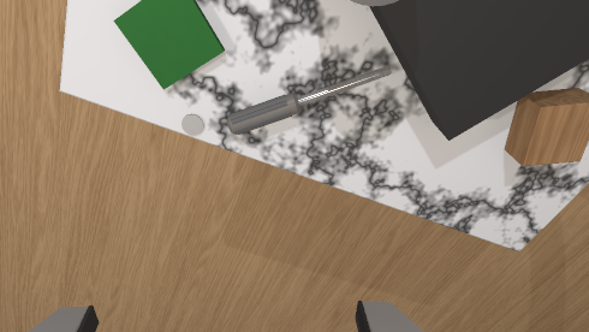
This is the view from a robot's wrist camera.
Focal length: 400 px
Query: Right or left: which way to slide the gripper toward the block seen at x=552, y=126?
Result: right
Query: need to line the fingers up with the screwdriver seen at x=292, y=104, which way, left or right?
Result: right
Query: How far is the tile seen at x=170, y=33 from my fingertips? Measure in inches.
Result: ~11.5 in
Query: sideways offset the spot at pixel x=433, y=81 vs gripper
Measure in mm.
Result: 147 mm to the right
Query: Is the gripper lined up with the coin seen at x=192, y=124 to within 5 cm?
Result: no
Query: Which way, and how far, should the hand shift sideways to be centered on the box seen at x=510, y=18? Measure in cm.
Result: 19.2 cm to the right
